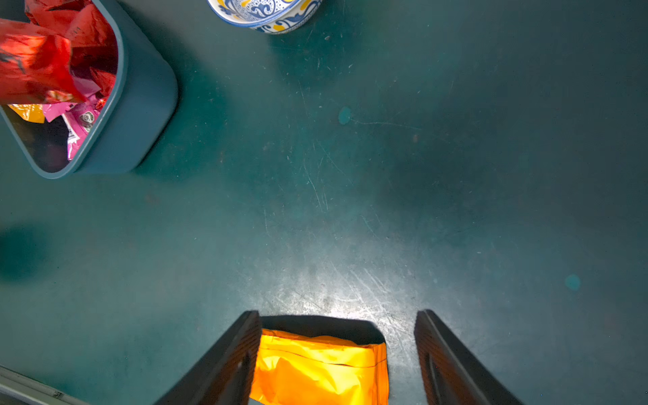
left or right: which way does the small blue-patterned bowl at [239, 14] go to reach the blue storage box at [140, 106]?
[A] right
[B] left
B
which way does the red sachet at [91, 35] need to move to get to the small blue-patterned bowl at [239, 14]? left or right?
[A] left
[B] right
B
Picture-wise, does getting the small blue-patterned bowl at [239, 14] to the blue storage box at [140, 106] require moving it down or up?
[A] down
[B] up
A
